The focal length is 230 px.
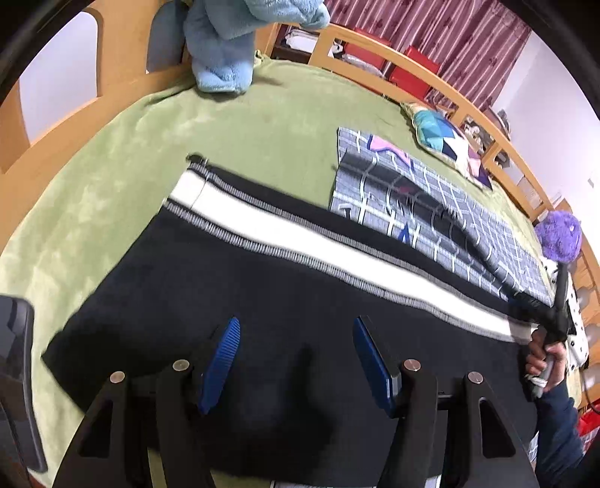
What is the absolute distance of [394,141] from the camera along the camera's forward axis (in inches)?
19.30

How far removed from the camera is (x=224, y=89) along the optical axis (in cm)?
32.8

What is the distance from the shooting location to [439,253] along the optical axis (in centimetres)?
28.2

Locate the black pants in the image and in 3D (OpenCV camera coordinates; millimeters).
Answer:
(262,300), at (-24, 28, 160)

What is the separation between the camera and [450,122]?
2.044ft

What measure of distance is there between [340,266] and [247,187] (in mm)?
108

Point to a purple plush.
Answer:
[558,236]

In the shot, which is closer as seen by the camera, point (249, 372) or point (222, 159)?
point (249, 372)

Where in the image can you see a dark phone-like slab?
[14, 375]

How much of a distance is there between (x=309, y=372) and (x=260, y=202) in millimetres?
143

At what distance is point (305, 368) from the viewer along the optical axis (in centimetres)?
14.3

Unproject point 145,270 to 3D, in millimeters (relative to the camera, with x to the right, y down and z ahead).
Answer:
(-106, 6, 138)

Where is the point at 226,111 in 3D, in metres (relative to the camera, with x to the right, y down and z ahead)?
(-0.119, -0.255, 0.322)

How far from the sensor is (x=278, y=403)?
0.410 ft

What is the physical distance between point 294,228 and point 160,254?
4.42 inches

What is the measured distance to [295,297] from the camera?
0.169 metres

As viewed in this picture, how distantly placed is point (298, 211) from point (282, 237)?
3.5 cm

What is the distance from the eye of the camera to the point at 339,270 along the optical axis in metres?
0.194

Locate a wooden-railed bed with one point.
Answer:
(443, 86)

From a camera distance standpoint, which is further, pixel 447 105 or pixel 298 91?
pixel 447 105

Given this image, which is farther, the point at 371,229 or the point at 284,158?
the point at 284,158

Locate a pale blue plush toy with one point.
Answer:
(233, 38)
